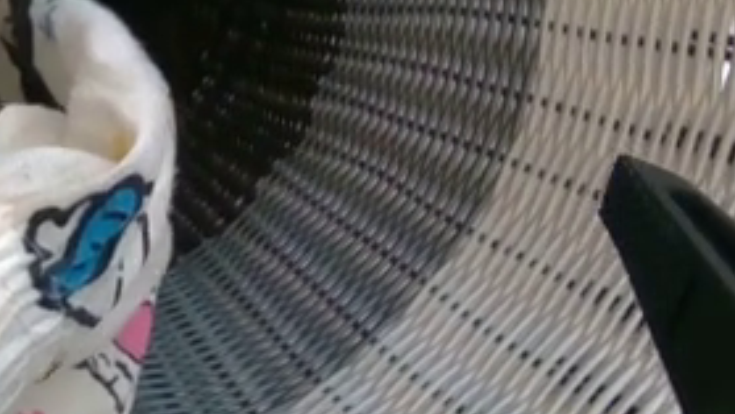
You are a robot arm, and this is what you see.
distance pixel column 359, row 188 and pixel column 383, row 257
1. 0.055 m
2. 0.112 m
1. 0.055 m
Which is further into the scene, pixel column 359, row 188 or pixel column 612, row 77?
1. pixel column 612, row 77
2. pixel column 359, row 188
2. pixel column 359, row 188
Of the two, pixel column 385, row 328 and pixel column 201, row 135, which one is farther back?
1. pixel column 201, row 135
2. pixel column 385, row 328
1. pixel column 201, row 135
